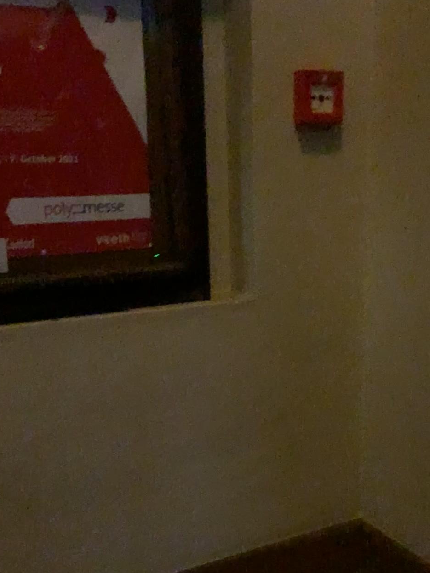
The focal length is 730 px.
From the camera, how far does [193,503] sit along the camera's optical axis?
1995mm

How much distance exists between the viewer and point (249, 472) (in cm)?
207

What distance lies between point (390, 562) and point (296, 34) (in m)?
1.53

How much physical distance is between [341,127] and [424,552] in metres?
1.22

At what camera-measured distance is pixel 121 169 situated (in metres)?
1.91

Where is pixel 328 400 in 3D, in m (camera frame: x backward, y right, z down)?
(-2.16, 0.34, 0.34)

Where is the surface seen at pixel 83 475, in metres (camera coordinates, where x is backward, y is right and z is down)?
(-1.83, -0.33, 0.48)

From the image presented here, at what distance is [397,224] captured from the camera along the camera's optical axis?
6.76 ft

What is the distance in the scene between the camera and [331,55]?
2006 millimetres

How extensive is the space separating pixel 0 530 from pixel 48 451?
221 mm

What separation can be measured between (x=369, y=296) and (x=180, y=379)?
24.5 inches

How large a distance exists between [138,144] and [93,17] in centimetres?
32

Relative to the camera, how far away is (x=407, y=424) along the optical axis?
6.79 feet

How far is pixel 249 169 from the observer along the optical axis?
6.60 feet

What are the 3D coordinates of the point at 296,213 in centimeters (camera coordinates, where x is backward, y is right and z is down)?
(-202, 23, -20)

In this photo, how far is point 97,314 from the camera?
1816 mm

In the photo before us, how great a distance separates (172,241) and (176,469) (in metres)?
0.61

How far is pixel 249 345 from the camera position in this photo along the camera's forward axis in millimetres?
2006
